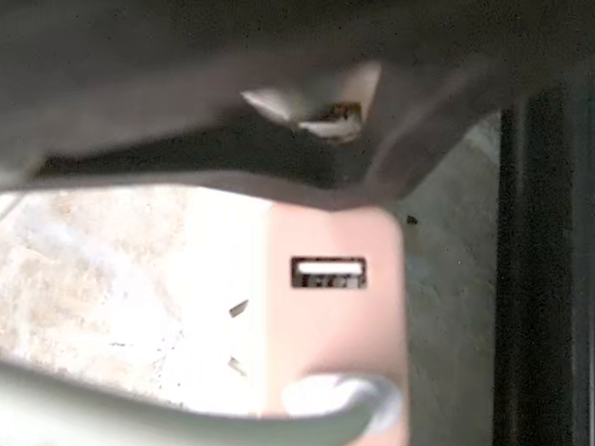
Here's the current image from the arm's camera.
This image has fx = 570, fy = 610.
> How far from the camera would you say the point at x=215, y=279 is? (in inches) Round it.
Roughly 6 in.
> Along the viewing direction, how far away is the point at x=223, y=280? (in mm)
Roughly 162 mm.
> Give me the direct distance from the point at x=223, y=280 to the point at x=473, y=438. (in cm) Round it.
Roughly 8 cm.
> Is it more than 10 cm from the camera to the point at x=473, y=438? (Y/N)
Y.
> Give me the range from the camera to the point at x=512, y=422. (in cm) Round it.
Roughly 15 cm.
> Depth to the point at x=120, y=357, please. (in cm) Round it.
Roughly 16 cm.
